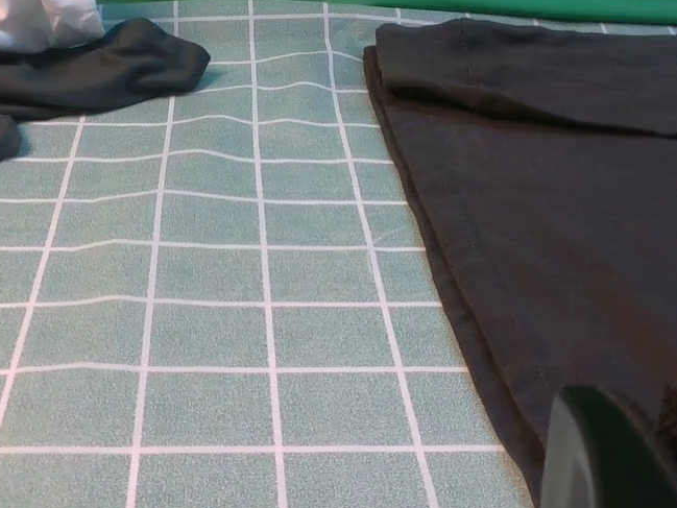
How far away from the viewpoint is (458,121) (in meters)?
0.48

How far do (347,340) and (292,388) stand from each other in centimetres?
3.2

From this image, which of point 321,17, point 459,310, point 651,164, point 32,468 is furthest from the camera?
point 321,17

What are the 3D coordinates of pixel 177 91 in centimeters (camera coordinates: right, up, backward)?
(-8.6, 8.7, -49.8)

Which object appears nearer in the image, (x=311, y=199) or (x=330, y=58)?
(x=311, y=199)

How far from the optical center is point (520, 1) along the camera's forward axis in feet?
1.97

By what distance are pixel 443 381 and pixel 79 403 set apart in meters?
0.12

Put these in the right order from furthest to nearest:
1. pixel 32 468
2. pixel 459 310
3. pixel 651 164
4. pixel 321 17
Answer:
pixel 321 17 → pixel 651 164 → pixel 459 310 → pixel 32 468

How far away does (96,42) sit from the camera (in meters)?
0.49

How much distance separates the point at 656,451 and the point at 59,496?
0.22 m

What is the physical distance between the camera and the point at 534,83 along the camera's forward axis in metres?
0.51

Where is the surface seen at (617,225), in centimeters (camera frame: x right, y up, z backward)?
(12.0, 1.2, -41.7)

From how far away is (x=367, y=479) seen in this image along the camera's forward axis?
299 mm

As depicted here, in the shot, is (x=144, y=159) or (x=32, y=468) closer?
(x=32, y=468)

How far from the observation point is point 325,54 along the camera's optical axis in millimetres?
543

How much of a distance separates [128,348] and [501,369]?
0.13 m

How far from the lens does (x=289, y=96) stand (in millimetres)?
501

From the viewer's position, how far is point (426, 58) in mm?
512

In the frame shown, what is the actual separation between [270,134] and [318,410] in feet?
0.62

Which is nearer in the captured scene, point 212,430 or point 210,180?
point 212,430

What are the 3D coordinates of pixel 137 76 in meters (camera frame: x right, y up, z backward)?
(-0.105, 0.092, -0.481)

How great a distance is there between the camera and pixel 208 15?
58.3 centimetres

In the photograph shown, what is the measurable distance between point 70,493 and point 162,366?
6.0 centimetres
